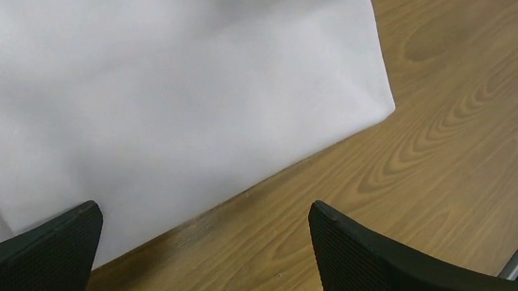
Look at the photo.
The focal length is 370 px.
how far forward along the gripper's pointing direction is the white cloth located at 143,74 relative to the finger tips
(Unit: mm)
46
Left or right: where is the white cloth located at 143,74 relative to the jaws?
left
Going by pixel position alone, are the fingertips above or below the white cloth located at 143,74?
below
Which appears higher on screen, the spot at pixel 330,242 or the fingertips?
the fingertips
